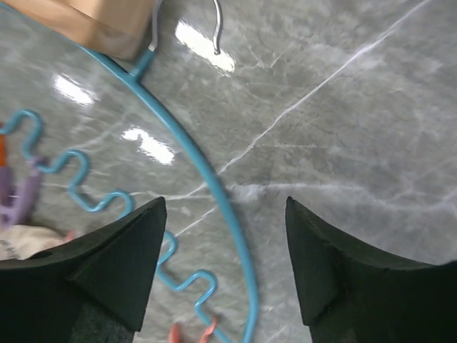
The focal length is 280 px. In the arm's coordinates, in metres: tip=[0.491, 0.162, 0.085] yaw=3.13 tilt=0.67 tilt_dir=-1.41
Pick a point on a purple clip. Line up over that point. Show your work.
Purple clip: at (18, 201)
Going straight down, the gripper lands at: (239, 175)
Offset right in the picture ≈ -0.193 m
Offset up in the picture ≈ -0.029 m
Picture right, in the arm's axes = (cos(yaw), sin(yaw)) = (cos(3.13), sin(3.13)) = (-1.000, 0.012)
Picture up, in the arm's axes = (-sin(yaw), cos(yaw)) = (-0.012, -1.000)
Move = offset right × picture right + offset up × picture up = -0.193 × (-1.000, 0.012) + (-0.029) × (-0.012, -1.000) = (0.193, 0.027) m
Target = tip + move = (0.491, 0.162) + (0.193, 0.027) = (0.684, 0.189) m
Length of the move = √(0.193² + 0.027²) = 0.195 m
Lined up to begin with (within 0.02 m)? 0.195 ≥ 0.02, so no
